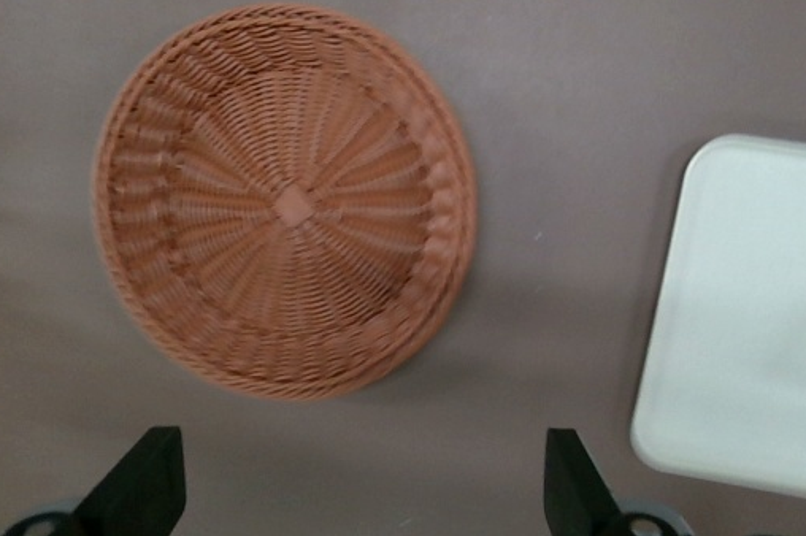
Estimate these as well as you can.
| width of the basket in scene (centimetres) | 29.0 |
